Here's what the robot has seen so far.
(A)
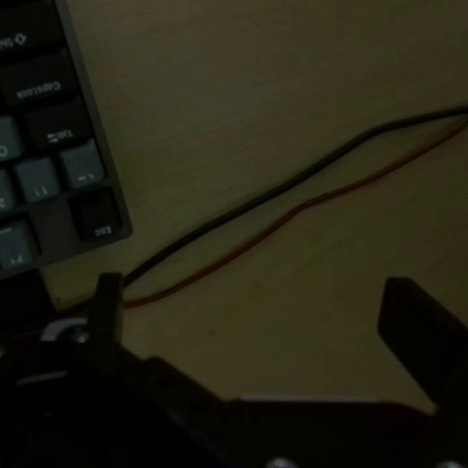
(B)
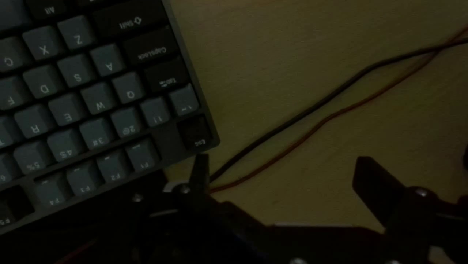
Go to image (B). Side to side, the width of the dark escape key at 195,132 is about 0.8 inches.
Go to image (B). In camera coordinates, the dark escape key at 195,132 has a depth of 7.4 inches.
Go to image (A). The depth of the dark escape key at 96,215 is 8.4 inches.
